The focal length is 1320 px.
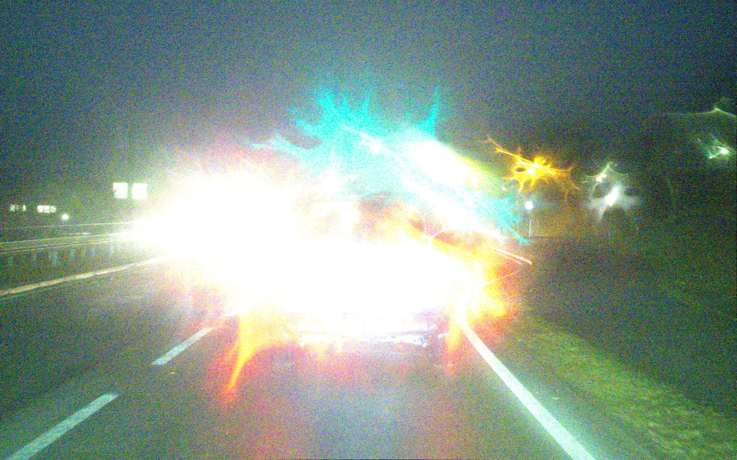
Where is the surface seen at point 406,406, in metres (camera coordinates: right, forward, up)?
(0.36, 11.60, -1.58)

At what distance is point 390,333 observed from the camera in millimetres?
11804

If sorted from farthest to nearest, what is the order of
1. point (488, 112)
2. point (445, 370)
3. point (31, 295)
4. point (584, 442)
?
point (488, 112), point (31, 295), point (445, 370), point (584, 442)

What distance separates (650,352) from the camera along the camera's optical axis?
13.4 m

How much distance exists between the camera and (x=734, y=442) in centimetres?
818

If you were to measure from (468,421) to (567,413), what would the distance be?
34.6 inches

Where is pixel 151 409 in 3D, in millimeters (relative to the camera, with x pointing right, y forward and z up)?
(-1656, 10146, -1416)

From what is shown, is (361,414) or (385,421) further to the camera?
(361,414)

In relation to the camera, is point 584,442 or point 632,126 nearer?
point 584,442

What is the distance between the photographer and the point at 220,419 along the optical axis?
9.75 m

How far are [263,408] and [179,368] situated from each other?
113 inches

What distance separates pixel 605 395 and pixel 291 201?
343 cm

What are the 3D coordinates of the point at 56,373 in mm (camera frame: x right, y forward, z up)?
(-2862, 12145, -1364)

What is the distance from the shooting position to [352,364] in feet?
38.8

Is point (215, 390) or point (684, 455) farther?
point (215, 390)

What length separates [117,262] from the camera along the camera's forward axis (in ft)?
105

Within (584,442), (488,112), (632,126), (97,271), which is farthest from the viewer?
(488,112)

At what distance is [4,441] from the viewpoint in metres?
8.53

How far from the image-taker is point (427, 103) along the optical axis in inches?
3101

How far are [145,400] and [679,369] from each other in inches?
191

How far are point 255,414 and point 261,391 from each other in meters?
1.61

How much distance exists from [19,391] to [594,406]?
4.77m

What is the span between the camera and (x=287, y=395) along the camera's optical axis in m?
11.5
